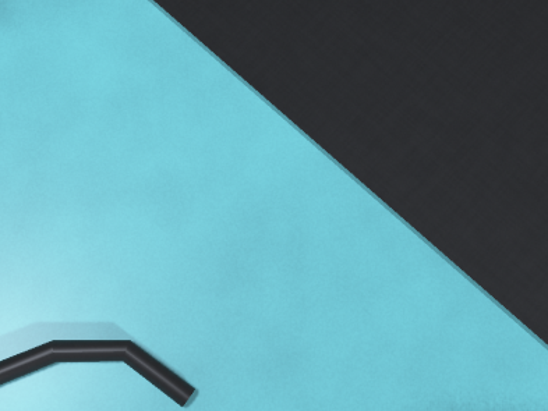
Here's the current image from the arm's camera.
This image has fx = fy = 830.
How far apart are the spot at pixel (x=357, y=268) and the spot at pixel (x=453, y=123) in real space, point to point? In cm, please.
I'd say 86.7 centimetres.
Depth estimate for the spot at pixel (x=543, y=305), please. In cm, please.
It's about 104.9 centimetres away.
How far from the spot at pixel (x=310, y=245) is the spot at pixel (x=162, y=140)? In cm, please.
The distance is about 5.6 centimetres.
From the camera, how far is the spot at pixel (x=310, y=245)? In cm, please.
Roughly 25.7 centimetres from the viewpoint.
